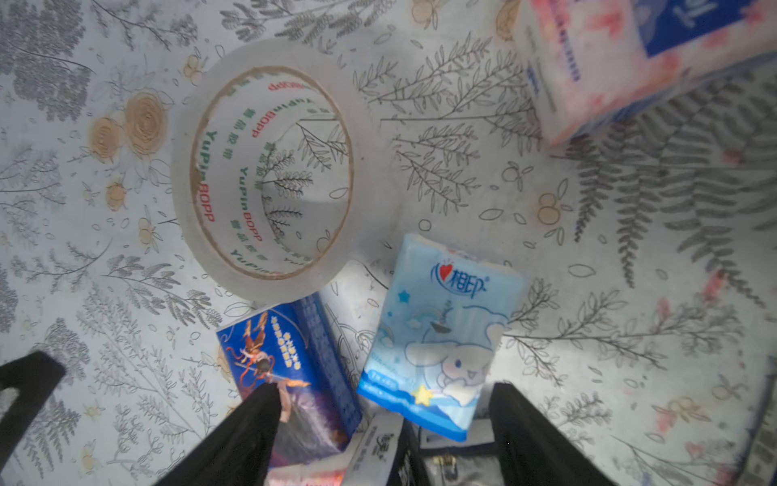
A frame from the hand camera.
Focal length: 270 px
Question: If you extend the line from the pink packet @ column 631, row 63 through the light blue packet @ column 442, row 336 beyond the light blue packet @ column 442, row 336, does it keep heading right or left horizontally? Answer in JSON.
Answer: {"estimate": "left"}

Question: Split the photo with one vertical cut so the light blue packet @ column 442, row 336 and the pink packet @ column 631, row 63 land in different parts: is the light blue packet @ column 442, row 336 in the right or left part? Answer in JSON.
Answer: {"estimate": "left"}

